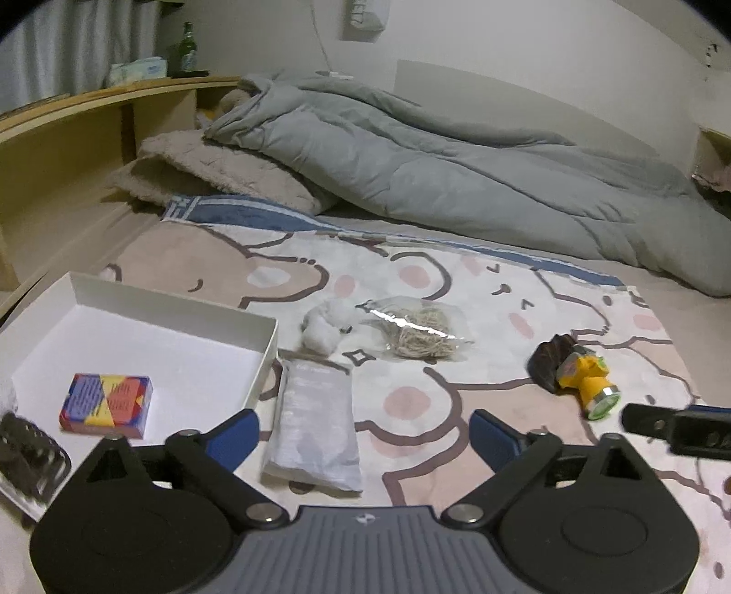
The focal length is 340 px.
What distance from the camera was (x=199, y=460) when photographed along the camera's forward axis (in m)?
0.079

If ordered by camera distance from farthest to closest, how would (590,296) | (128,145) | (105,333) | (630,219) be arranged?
(128,145), (630,219), (590,296), (105,333)

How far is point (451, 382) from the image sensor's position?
0.363 meters

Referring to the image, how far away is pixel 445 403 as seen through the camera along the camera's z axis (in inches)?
13.31

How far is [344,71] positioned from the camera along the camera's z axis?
0.925m

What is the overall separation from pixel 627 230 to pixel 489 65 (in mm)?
733

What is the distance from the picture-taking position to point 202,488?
0.070m

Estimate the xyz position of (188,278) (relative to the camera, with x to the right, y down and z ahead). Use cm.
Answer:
(-25.9, -8.6, 45.2)

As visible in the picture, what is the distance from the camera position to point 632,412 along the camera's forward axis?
0.509ft

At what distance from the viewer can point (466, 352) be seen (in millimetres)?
401

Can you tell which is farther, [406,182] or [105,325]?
[406,182]

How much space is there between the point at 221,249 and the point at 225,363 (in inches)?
9.96

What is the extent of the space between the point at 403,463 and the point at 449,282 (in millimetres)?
302

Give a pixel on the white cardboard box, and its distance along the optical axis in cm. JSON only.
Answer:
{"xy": [267, 352], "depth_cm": 30.9}

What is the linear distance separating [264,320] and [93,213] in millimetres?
620

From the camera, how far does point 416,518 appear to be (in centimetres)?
6.0

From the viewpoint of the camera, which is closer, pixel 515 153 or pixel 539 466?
pixel 539 466

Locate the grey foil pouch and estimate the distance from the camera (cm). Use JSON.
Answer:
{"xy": [315, 421], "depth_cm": 28.5}

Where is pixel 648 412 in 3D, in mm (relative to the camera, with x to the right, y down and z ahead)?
(159, 42, 142)
